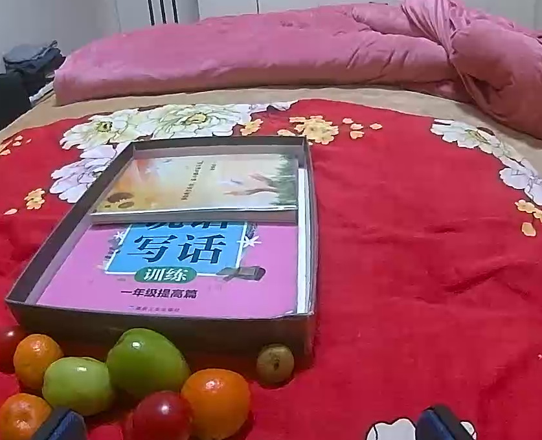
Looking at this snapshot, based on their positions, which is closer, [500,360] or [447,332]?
[500,360]

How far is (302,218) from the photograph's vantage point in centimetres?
36.4

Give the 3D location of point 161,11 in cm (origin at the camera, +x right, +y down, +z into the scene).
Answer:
(-90.1, -185.6, 302.8)

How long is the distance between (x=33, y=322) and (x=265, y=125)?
0.411 meters

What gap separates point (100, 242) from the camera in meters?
0.351

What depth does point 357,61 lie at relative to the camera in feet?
2.551

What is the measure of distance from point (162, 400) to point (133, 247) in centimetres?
19.1

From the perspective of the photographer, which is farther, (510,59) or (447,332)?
(510,59)

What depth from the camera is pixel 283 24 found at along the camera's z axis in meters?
1.156

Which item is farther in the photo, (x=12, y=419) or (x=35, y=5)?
(x=35, y=5)

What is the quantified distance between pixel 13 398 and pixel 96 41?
98.2cm

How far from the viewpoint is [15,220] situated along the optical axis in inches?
14.91

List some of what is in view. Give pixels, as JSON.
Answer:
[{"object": "box", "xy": [310, 256]}]

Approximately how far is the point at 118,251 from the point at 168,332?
5.25 inches

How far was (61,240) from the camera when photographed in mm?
328

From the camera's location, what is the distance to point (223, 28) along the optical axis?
908 millimetres

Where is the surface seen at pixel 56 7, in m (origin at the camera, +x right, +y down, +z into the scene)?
(-1.511, -1.652, 2.314)

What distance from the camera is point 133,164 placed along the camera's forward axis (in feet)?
1.566
